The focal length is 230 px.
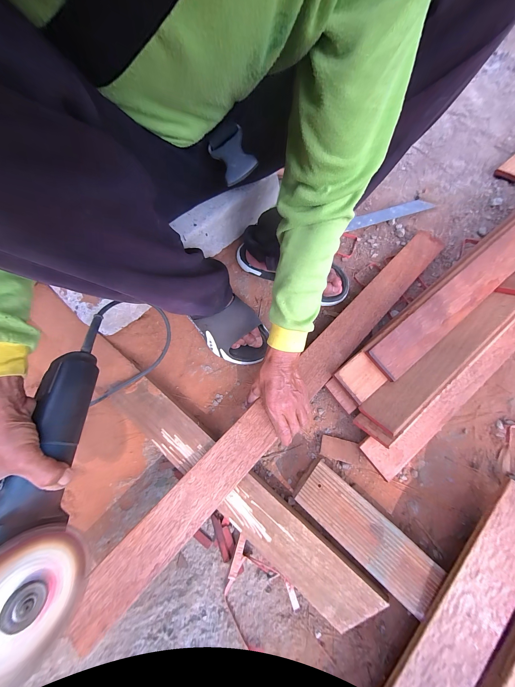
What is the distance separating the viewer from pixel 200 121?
0.247m

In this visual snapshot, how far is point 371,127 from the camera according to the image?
210mm

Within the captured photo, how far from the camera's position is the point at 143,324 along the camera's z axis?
0.481 meters

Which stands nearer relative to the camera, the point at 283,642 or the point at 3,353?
the point at 3,353

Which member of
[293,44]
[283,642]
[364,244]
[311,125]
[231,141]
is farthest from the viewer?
[364,244]

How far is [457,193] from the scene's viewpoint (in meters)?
0.612

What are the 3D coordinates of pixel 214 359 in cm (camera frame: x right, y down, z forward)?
(-8.6, 3.2, 47.4)

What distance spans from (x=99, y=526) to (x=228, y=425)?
0.249 meters

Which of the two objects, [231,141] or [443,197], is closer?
[231,141]

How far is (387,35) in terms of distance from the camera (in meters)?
0.155

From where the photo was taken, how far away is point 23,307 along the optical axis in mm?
264

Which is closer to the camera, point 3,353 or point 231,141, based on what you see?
point 3,353

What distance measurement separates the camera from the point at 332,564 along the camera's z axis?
320mm

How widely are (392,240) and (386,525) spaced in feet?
1.885

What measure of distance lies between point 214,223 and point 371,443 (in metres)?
0.490

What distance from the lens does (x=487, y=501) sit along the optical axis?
385mm

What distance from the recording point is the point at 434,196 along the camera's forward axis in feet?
1.941

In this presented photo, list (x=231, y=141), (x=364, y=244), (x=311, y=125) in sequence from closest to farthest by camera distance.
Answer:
(x=311, y=125) → (x=231, y=141) → (x=364, y=244)

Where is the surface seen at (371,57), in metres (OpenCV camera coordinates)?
(0.078, -0.195, 0.160)

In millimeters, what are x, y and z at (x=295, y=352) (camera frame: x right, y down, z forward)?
(58, 14, 357)

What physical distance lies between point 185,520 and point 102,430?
221 millimetres

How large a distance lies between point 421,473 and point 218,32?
56.3 centimetres

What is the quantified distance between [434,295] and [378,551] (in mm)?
417
